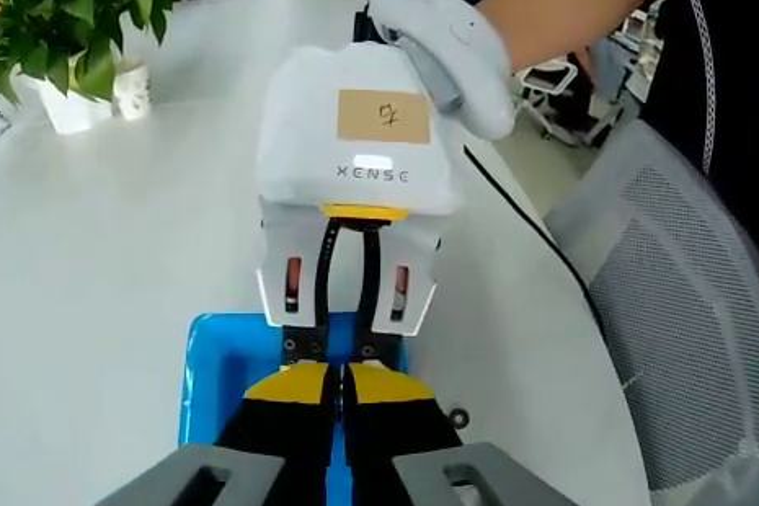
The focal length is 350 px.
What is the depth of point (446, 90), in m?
0.096
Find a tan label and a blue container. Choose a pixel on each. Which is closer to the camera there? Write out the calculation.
Tan label: pixel (371, 116), depth ≈ 9.2 cm
Blue container: pixel (234, 346), depth ≈ 20.7 cm
Depths: 9.2 < 20.7
Answer: tan label
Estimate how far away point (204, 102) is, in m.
0.484
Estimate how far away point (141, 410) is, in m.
0.177
